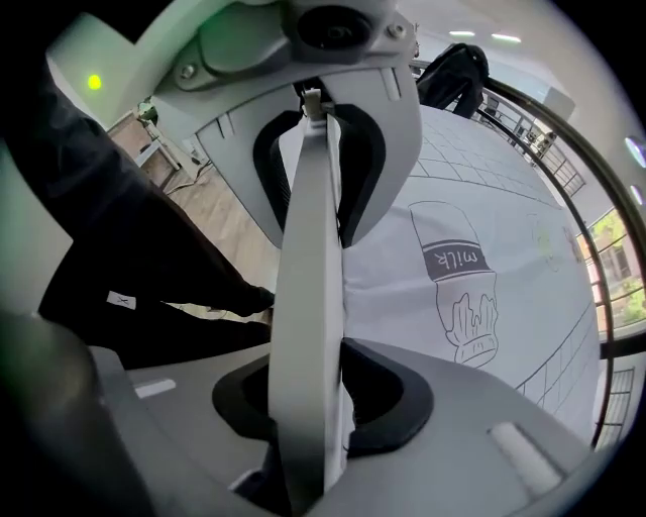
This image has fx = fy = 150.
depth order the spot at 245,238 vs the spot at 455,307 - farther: the spot at 245,238
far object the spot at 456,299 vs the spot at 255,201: the spot at 456,299
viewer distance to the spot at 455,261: 129 mm
